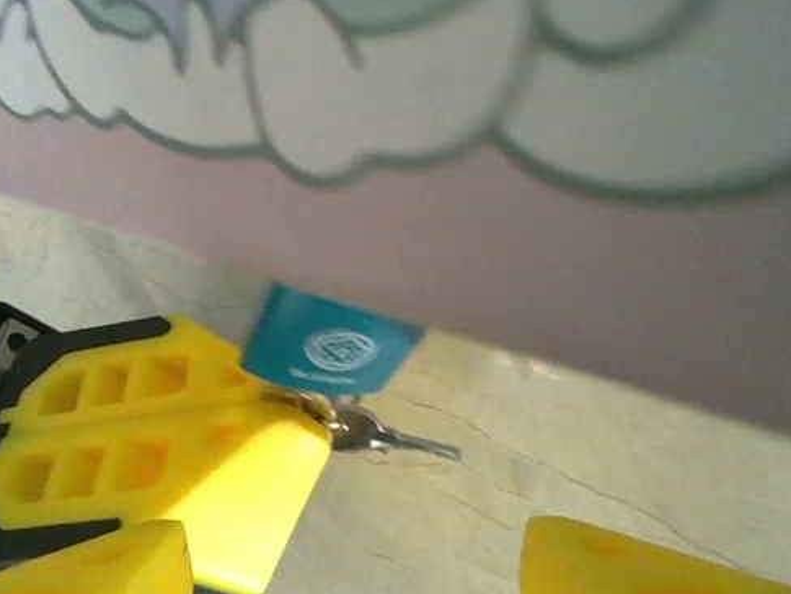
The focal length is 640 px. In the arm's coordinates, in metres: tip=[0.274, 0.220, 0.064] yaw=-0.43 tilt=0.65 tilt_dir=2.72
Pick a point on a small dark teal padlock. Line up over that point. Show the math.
Small dark teal padlock: at (315, 345)
Where the gripper would land: (513, 384)
Error right in the picture ≈ -0.013 m
Error up in the picture ≈ 0.026 m
Picture right, in the arm's axes = (cos(yaw), sin(yaw)) = (cos(-0.43), sin(-0.43)) = (0.909, -0.417)
Picture up, in the arm's axes = (-sin(yaw), cos(yaw)) = (0.417, 0.909)
Move = error right × picture right + error up × picture up = -0.013 × (0.909, -0.417) + 0.026 × (0.417, 0.909) = (-0.001, 0.029) m
New position = tip + move = (0.274, 0.220) + (-0.001, 0.029) = (0.273, 0.249) m
Distance to move = √((-0.001)² + 0.029²) = 0.029 m
Already lined up (within 0.02 m)? 0.029 ≥ 0.02, so no
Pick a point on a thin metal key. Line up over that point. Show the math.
Thin metal key: at (362, 431)
Where the gripper would land: (513, 384)
Error right in the picture ≈ -0.018 m
Error up in the picture ≈ -0.003 m
Picture right, in the arm's axes = (cos(yaw), sin(yaw)) = (cos(-0.43), sin(-0.43)) = (0.909, -0.417)
Picture up, in the arm's axes = (-sin(yaw), cos(yaw)) = (0.417, 0.909)
Move = error right × picture right + error up × picture up = -0.018 × (0.909, -0.417) + (-0.003) × (0.417, 0.909) = (-0.018, 0.005) m
New position = tip + move = (0.274, 0.220) + (-0.018, 0.005) = (0.256, 0.225) m
Distance to move = √((-0.018)² + 0.005²) = 0.019 m
Already lined up (within 0.02 m)? 0.019 < 0.02, so yes
